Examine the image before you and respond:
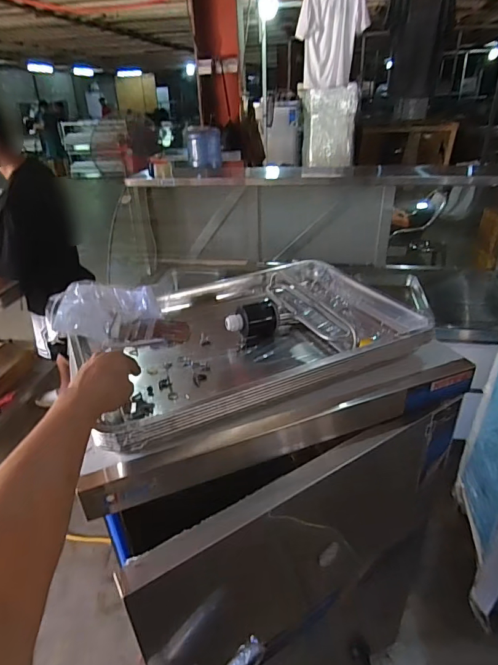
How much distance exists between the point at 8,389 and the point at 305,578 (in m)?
1.874

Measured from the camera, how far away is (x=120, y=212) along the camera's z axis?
198.6cm

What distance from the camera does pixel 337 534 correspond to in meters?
1.446

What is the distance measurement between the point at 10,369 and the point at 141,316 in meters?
1.973

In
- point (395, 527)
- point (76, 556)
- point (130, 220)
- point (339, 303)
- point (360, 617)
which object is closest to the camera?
point (339, 303)

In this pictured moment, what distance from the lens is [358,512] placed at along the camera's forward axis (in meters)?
1.421

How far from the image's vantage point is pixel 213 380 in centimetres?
71.3

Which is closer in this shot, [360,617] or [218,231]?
[360,617]

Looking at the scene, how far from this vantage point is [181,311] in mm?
919

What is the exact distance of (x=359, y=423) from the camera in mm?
728

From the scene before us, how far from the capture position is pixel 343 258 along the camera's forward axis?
2287mm

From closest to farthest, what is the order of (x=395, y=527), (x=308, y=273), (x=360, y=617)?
(x=308, y=273), (x=360, y=617), (x=395, y=527)

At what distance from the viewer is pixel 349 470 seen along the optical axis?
1.431 metres

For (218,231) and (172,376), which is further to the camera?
(218,231)

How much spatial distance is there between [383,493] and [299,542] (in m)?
0.344

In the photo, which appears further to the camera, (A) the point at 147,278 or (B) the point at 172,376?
(A) the point at 147,278

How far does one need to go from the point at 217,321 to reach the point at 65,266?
4.736 ft

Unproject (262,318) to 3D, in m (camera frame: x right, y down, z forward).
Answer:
(0.025, -0.027, 0.774)

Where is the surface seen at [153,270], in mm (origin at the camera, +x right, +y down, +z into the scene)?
(-498, -325, 2188)

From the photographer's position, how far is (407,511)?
133.2 centimetres

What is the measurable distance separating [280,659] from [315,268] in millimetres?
1180

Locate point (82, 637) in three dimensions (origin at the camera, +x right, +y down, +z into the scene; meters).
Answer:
(-0.535, 0.979, 1.350)

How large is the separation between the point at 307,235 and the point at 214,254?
1.688ft
